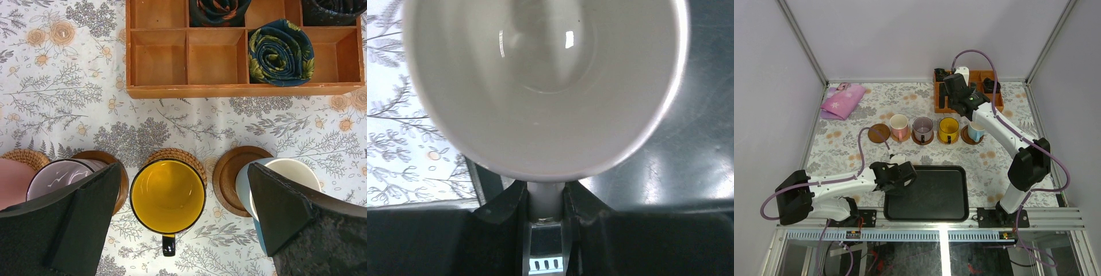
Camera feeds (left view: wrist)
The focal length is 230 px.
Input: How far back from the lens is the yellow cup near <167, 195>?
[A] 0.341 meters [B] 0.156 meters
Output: A
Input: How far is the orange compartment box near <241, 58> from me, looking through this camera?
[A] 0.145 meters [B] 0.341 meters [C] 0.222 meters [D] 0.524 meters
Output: B
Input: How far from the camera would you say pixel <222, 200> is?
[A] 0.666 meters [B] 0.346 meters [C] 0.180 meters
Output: B
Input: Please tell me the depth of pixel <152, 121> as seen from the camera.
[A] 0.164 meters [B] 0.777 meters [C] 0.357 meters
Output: C
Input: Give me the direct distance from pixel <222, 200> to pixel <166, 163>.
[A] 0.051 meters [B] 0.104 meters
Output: B
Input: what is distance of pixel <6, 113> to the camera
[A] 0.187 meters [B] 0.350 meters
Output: B
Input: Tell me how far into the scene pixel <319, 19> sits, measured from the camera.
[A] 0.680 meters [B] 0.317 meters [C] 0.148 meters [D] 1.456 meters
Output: B
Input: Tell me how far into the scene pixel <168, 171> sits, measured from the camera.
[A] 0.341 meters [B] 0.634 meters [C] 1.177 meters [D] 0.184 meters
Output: A
